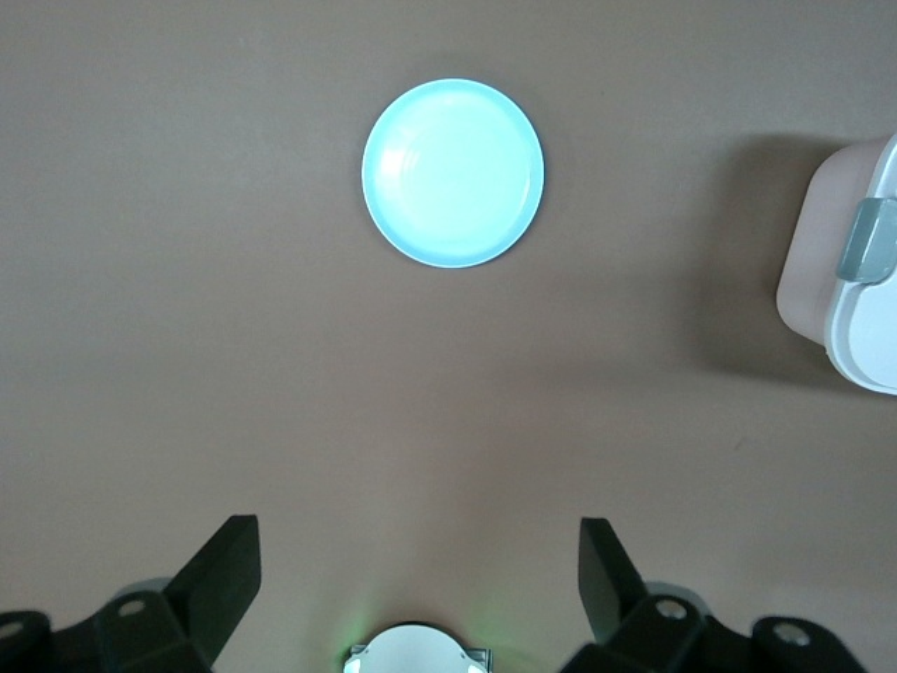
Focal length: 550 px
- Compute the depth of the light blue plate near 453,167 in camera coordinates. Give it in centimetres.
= 55.4
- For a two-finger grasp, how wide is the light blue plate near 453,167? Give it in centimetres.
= 18.3
